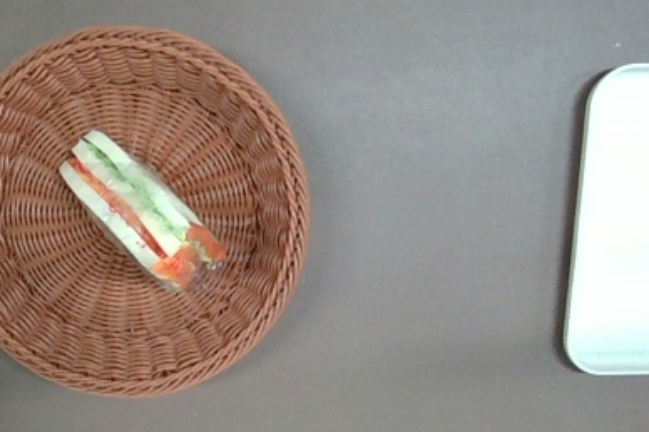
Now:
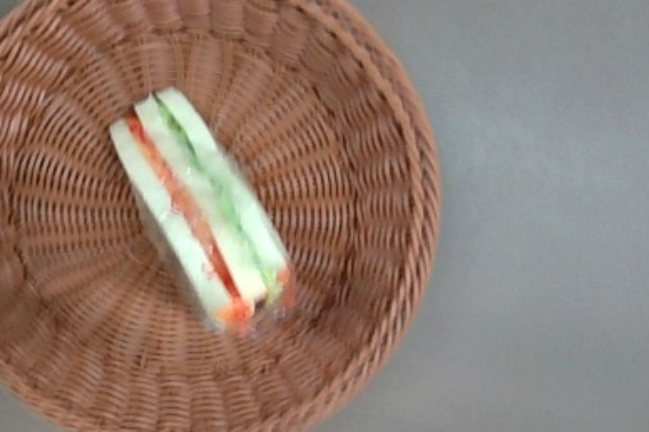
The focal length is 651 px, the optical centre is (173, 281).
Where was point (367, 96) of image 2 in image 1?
[228, 96]
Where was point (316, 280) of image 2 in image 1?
[239, 235]
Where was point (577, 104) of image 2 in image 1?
[390, 55]
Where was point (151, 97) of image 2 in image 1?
[80, 140]
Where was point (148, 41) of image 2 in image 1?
[69, 101]
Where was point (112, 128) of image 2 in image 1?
[61, 168]
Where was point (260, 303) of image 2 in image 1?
[181, 256]
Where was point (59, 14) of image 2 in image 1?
[1, 102]
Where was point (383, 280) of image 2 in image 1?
[281, 220]
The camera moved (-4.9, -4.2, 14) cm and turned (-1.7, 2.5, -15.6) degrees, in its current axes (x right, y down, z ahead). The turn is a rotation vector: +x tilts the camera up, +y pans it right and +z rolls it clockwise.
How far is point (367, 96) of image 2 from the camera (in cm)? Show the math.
In image 1: (228, 96)
Lens distortion: small
Corrected for the turn = (228, 96) rotated by (1.7, -2.5, 15.6) degrees = (251, 94)
Disparity in x = 251 − 367 = -116 px
Pixels from centre = 251 − 173 = 78 px
Depth = (focal length × move right − pixels from centre × move ahead) ÷ disparity = (651 × (-4.9) − 78 × 14) ÷ (-116) = (-3189.9 − 1092) ÷ (-116) = -4281.9 ÷ (-116) = 36.9 cm
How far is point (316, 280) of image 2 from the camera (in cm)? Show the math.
In image 1: (239, 235)
Lens distortion: small
Corrected for the turn = (239, 235) rotated by (1.7, -2.5, 15.6) degrees = (223, 232)
Disparity in x = 223 − 316 = -93 px
Pixels from centre = 223 − 173 = 50 px
Depth = (focal length × move right − pixels from centre × move ahead) ÷ disparity = (651 × (-4.9) − 50 × 14) ÷ (-93) = (-3189.9 − 700) ÷ (-93) = -3889.9 ÷ (-93) = 41.8 cm
